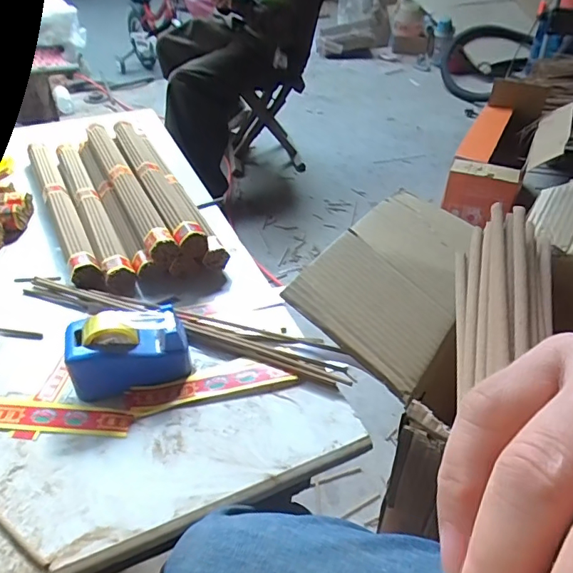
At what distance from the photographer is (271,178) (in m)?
1.580

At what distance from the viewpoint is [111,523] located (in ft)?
1.145

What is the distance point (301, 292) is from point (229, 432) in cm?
14.1

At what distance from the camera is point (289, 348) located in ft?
1.536

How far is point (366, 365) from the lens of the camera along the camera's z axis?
0.445 meters

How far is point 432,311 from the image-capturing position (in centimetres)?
49.9

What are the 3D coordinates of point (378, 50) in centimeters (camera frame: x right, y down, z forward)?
(49.1, -126.7, 262.5)

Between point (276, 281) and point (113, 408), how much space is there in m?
0.797

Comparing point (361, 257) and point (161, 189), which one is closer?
point (361, 257)

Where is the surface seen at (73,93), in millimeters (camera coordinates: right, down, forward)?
(-904, -816, 2072)

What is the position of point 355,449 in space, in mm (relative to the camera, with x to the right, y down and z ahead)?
(56, 131, 393)

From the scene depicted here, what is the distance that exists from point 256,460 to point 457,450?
28.5 cm

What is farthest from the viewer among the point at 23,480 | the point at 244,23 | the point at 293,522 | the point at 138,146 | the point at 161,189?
the point at 244,23

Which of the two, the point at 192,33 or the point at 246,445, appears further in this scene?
the point at 192,33

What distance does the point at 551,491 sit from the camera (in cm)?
10.0

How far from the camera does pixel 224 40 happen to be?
1.538 m

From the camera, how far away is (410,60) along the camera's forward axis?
2415mm

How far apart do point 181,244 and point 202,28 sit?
128.3cm

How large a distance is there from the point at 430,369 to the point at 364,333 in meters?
0.074

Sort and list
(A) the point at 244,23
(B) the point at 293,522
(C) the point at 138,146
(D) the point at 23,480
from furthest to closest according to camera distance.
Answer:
(A) the point at 244,23 > (C) the point at 138,146 > (D) the point at 23,480 > (B) the point at 293,522

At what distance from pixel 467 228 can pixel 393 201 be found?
3.90 inches

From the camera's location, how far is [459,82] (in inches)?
85.11

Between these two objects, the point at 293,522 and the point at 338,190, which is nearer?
the point at 293,522
